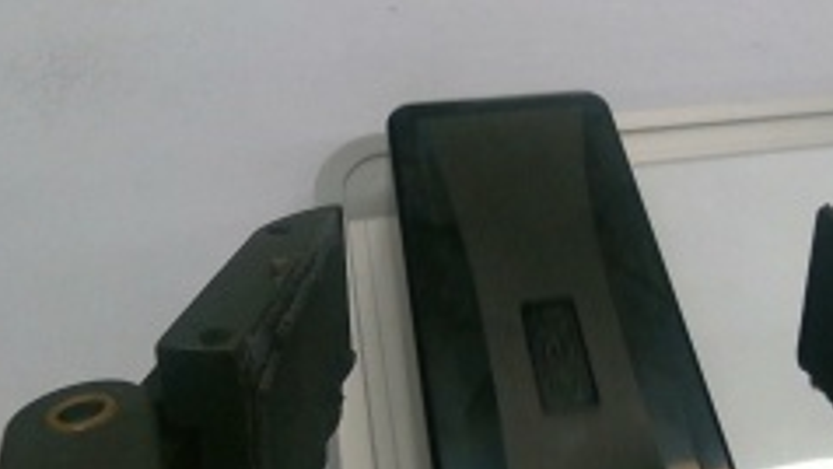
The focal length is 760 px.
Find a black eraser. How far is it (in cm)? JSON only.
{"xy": [554, 369], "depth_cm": 13.2}
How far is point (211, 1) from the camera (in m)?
0.233
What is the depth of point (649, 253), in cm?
14.7
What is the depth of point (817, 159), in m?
0.204
